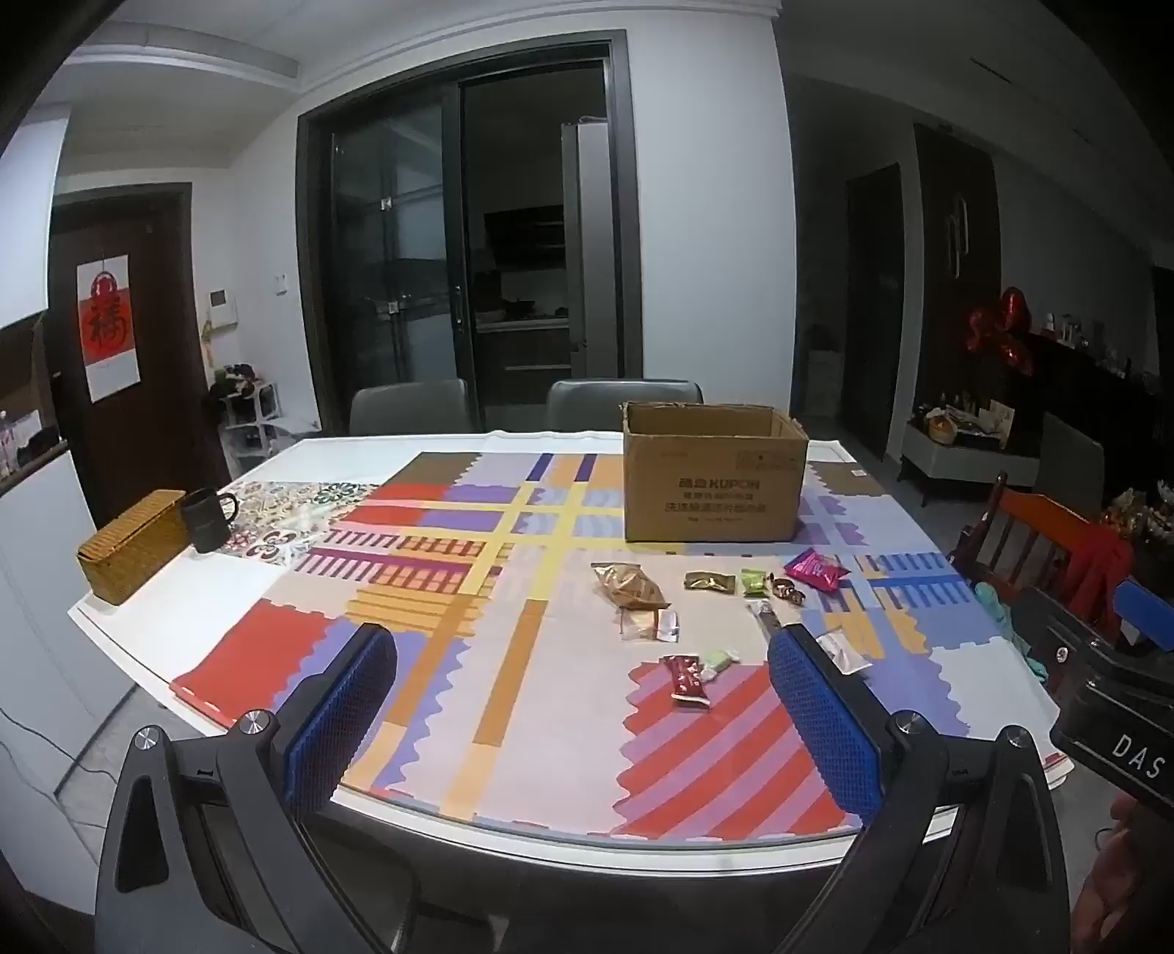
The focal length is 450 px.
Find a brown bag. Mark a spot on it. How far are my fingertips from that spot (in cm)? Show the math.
Where the fingertips would meet: at (580, 616), depth ≈ 13.1 cm
Brown bag: at (633, 584), depth ≈ 46.3 cm
Forward = object depth − fingertip depth = 46.3 − 13.1 = 33.2 cm
Right of the fingertips ≈ 5.4 cm
Down from the fingertips ≈ 5.4 cm
Distance = √(forward² + right² + down²) = √(33.2² + 5.4² + 5.4²) = 34.1 cm
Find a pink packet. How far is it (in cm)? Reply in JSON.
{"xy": [815, 569], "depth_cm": 47.7}
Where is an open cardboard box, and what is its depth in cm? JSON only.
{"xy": [710, 478], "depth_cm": 53.7}
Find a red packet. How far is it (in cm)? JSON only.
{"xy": [688, 679], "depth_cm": 36.0}
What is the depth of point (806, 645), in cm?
9.2
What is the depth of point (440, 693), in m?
0.38
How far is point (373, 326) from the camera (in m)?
1.86
